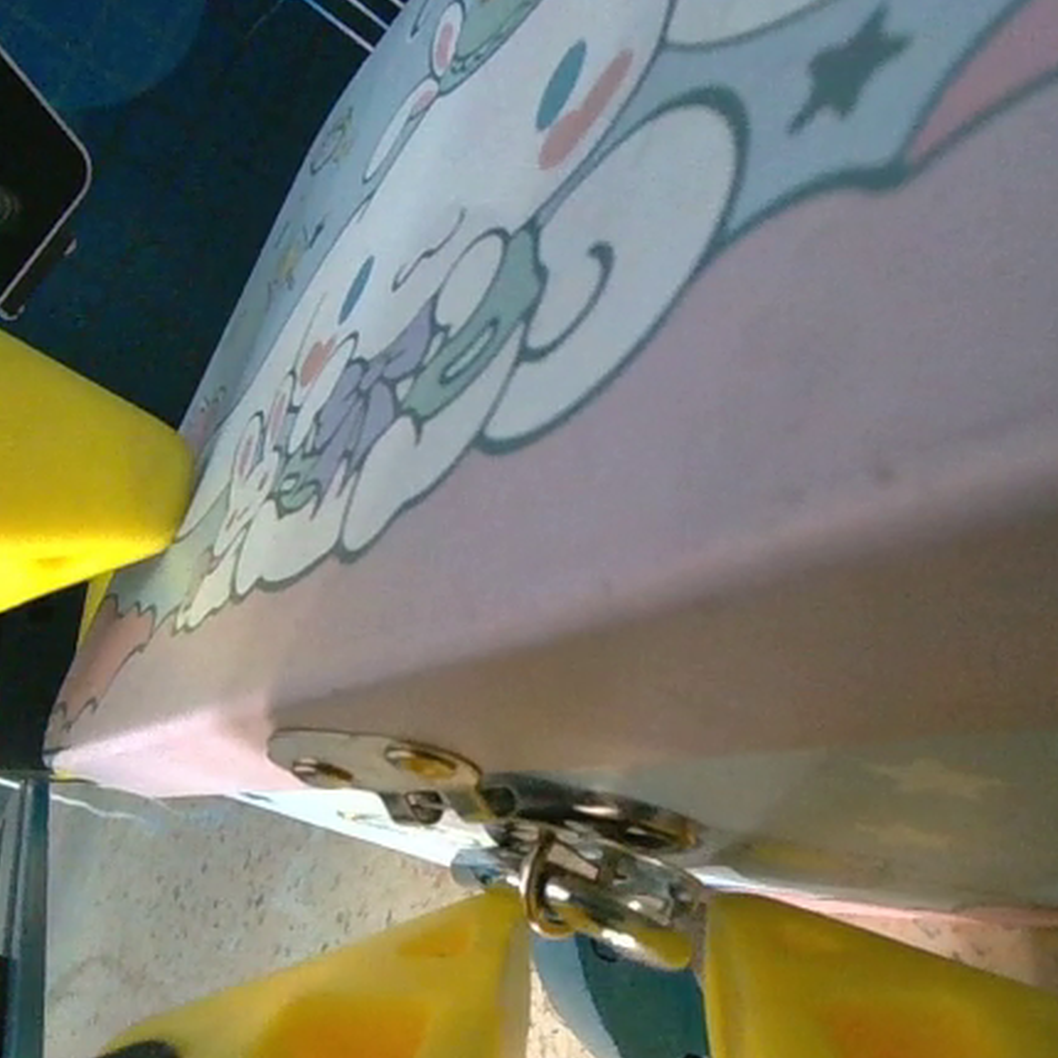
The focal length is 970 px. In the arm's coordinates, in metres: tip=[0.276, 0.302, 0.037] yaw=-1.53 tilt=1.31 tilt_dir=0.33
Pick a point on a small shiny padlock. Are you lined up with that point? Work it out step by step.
Small shiny padlock: pixel (604, 884)
Going straight down, the gripper lands at: (615, 940)
Offset right in the image ≈ 0.007 m
Offset up in the image ≈ 0.001 m
Image right, in the arm's axes = (cos(yaw), sin(yaw)) = (cos(-1.53), sin(-1.53)) = (0.041, -0.999)
Image up, in the arm's axes = (-sin(yaw), cos(yaw)) = (0.999, 0.041)
Move = offset right * image right + offset up * image up = 0.007 * (0.041, -0.999) + 0.001 * (0.999, 0.041) = (0.001, -0.007) m
Goal = tip + move = (0.276, 0.302) + (0.001, -0.007) = (0.277, 0.295) m
Length of the move = sqrt(0.001^2 + (-0.007)^2) = 0.007 m
Lined up (within 0.02 m)? 0.007 < 0.02, so yes
